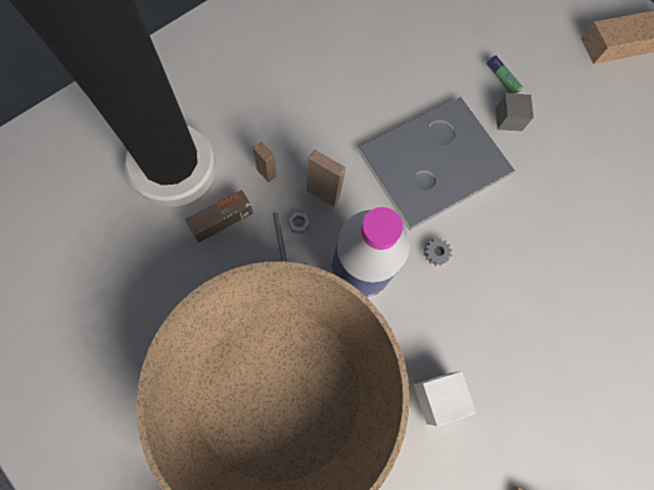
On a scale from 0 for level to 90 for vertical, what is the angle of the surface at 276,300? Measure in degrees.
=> About 71 degrees.
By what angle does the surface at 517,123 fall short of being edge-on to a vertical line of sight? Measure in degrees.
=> About 0 degrees.
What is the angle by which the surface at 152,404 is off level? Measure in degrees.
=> About 82 degrees.
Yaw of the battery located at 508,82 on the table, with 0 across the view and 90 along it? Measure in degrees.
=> About 57 degrees.
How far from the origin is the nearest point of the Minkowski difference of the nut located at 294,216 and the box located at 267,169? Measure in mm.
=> About 46 mm.
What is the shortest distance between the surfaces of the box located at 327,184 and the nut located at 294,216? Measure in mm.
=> About 25 mm.
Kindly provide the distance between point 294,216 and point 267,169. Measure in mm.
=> About 55 mm.
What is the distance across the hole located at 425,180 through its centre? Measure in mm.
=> About 23 mm.
